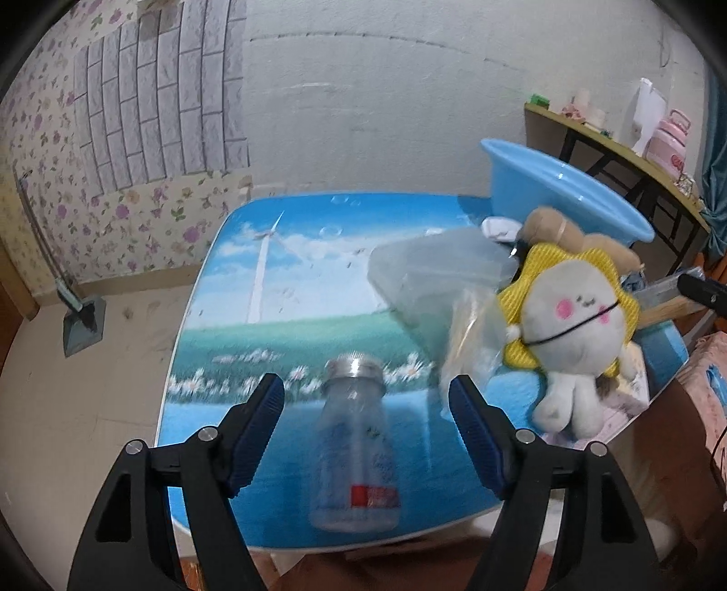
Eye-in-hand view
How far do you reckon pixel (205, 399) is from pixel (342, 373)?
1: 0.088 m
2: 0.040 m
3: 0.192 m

1

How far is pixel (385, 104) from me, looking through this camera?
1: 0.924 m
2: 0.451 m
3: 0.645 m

3

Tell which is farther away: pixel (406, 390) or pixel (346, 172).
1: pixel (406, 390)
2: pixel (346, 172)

2

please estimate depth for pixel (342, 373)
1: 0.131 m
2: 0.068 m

1

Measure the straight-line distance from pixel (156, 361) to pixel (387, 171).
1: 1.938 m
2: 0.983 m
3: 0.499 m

2

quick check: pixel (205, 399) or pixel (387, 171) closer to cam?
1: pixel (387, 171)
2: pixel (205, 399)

2

